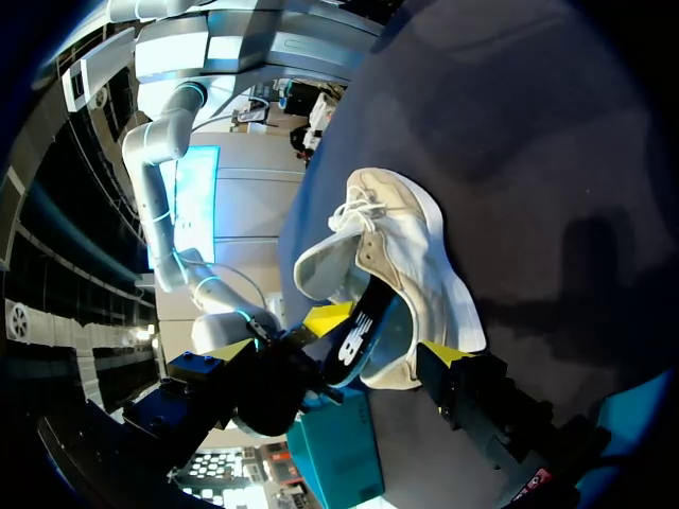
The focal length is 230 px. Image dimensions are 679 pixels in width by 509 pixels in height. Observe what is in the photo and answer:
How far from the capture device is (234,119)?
2.530m

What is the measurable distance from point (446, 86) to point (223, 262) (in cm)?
229.1

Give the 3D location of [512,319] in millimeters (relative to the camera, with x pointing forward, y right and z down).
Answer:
(155, 162, 55)

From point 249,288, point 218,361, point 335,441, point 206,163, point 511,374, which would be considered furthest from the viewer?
point 249,288

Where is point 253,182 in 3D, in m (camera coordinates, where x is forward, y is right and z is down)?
(2.389, -0.986, -0.901)

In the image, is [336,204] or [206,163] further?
[206,163]

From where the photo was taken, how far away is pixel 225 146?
2.339 meters

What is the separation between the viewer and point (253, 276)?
2187 millimetres

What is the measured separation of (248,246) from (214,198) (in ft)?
2.261

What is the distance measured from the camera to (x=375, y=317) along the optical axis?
0.178 m

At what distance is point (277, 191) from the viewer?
2492mm

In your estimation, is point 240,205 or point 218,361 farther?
point 240,205

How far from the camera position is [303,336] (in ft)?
0.655

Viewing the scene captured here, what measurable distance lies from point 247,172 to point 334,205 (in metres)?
2.364

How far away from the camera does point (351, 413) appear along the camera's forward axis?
14.23 inches

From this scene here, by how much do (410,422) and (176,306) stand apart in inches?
90.00

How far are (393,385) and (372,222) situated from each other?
150 millimetres

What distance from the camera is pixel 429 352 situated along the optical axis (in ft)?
0.307

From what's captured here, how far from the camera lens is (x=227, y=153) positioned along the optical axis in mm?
2337

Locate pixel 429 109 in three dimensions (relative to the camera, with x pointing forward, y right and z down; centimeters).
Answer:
(22.7, 12.0, -19.7)

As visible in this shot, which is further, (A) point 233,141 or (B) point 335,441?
(A) point 233,141

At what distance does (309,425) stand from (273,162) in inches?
110.56

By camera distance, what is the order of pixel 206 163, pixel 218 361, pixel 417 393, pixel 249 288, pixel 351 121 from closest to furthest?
pixel 218 361
pixel 417 393
pixel 351 121
pixel 206 163
pixel 249 288
